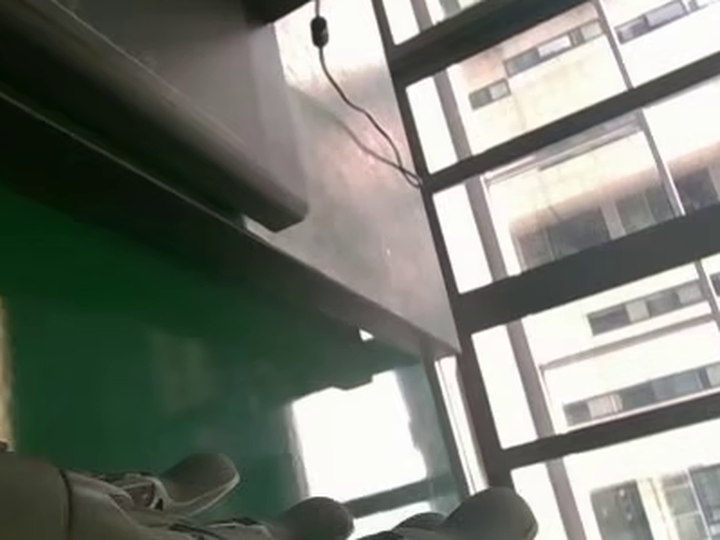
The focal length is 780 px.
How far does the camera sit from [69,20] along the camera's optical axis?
0.314 meters

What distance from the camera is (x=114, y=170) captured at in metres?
0.373

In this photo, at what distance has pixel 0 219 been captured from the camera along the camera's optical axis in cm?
35.4

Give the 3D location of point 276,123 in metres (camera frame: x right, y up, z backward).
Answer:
(-0.051, 0.088, -0.474)

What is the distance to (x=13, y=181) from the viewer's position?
365 mm

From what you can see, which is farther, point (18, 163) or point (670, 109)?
point (670, 109)

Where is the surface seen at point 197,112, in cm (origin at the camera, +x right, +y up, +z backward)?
(-8.0, 7.7, -38.2)

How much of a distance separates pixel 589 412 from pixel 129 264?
91.27 inches

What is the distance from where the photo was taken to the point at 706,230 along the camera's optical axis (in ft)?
8.202

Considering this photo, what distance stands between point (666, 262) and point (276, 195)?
2.314m

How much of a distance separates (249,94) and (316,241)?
0.401 ft

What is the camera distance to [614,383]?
2515 mm

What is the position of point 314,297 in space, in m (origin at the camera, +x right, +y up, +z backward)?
(-0.034, -0.020, -0.563)

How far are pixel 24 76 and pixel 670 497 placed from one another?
249.2 centimetres

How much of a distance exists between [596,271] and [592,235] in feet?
0.411

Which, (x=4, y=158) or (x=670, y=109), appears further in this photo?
(x=670, y=109)

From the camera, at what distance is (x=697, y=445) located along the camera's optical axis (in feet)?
7.899

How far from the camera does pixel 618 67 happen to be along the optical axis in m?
2.714

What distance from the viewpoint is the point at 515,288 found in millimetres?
2674

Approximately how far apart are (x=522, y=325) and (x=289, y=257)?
7.390ft
